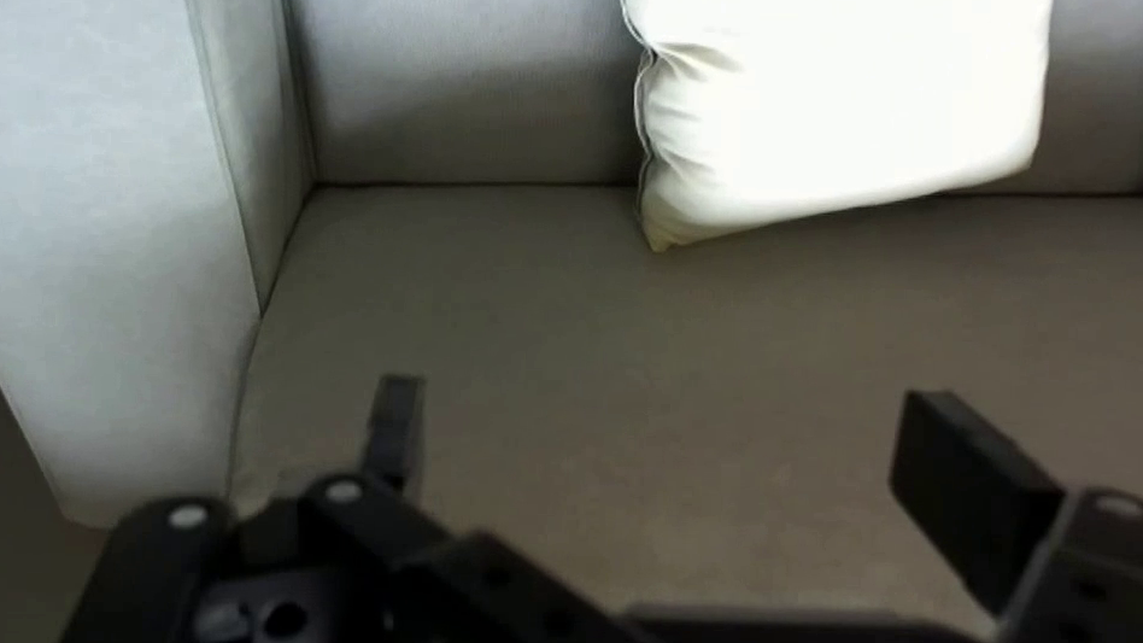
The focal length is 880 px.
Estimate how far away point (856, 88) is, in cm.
54.1
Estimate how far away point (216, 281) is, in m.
0.629
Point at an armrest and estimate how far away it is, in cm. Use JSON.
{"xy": [81, 100], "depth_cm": 55.2}
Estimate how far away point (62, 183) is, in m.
0.590
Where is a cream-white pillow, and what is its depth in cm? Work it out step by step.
Pixel: (837, 16)
Edges: (640, 73), (1043, 73)
Size in pixels = 1043 - 640 = 403 px
True size ≈ 24.6 cm
Depth = focal length × true size / size in pixels = 880 × 24.6 / 403 = 53.7 cm
